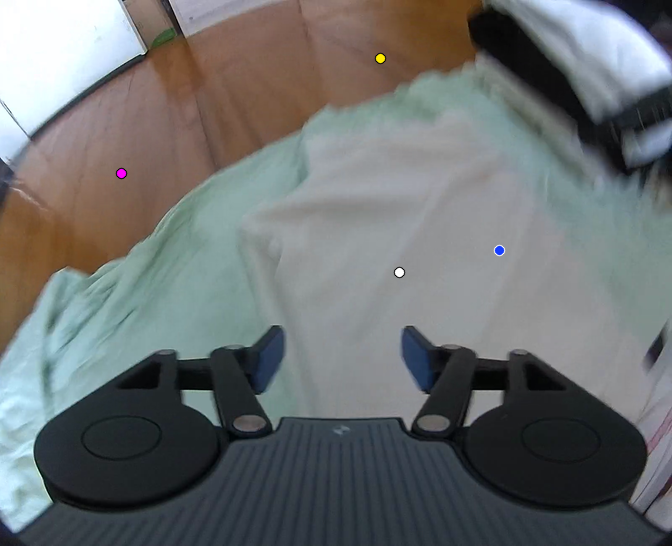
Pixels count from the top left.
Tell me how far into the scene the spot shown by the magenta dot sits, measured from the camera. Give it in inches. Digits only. 18.8
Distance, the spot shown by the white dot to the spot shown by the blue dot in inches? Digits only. 4.3
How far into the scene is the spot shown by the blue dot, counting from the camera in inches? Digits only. 11.5
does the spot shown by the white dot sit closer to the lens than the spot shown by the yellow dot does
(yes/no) yes
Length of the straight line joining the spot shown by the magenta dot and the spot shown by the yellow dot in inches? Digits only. 21.9
